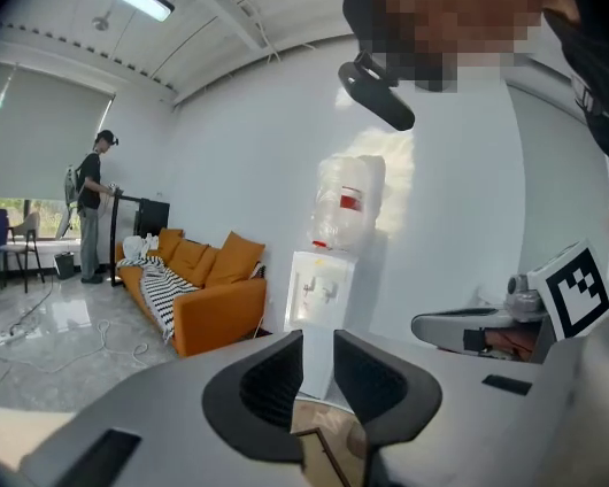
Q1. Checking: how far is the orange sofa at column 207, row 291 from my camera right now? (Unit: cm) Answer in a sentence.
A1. The orange sofa at column 207, row 291 is at a depth of 87.4 cm.

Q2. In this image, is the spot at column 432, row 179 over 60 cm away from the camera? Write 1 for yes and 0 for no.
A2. 1

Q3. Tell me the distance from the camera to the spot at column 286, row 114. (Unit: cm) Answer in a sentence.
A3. The spot at column 286, row 114 appears at a camera distance of 125.9 cm.

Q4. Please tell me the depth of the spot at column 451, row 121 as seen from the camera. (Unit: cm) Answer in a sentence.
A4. The spot at column 451, row 121 appears at a camera distance of 75.7 cm.

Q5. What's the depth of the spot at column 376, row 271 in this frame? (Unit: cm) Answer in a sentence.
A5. In camera coordinates, the spot at column 376, row 271 has a depth of 99.0 cm.

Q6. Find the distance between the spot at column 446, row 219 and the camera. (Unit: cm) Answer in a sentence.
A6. Seen from the camera, the spot at column 446, row 219 lies at a depth of 81.1 cm.

